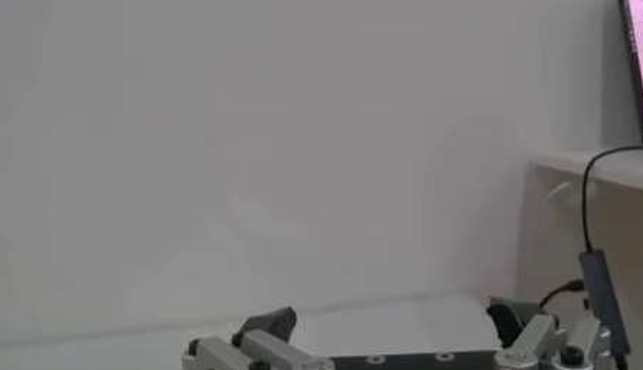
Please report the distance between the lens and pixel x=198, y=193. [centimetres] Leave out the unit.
72.4
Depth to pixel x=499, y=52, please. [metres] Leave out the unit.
0.702
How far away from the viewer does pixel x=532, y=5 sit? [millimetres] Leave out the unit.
691
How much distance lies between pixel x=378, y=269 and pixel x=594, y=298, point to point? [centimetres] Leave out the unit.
32.4
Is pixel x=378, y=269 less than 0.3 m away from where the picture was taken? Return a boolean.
false
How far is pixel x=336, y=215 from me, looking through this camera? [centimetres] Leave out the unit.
73.7
